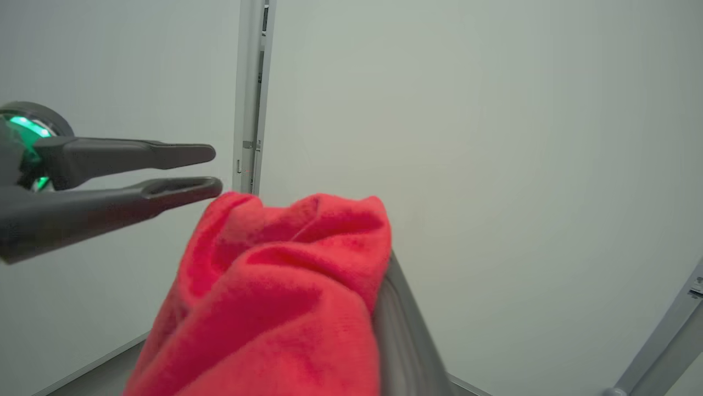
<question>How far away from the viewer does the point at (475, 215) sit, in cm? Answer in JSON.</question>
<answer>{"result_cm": 55.5}</answer>
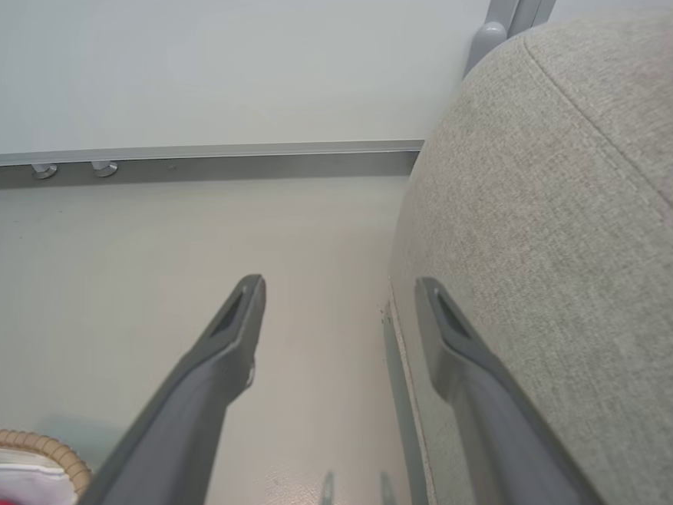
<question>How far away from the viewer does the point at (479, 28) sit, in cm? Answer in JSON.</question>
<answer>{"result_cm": 44.3}</answer>
